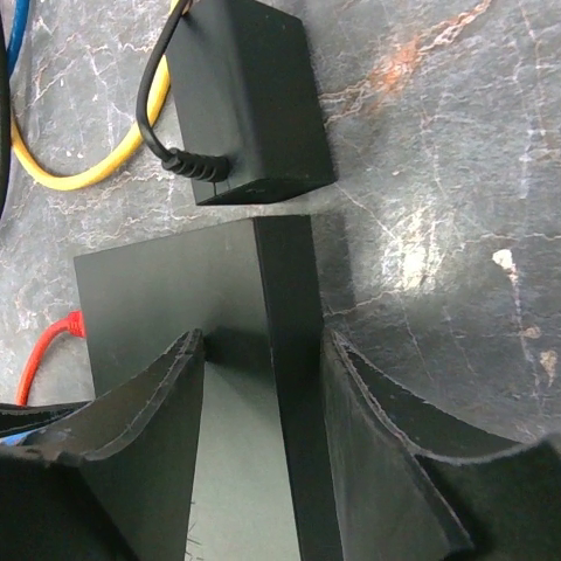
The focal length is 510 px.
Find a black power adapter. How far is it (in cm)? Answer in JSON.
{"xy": [239, 52], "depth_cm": 12.2}
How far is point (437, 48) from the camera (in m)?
0.121
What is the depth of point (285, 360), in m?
0.139
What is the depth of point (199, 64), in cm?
12.7
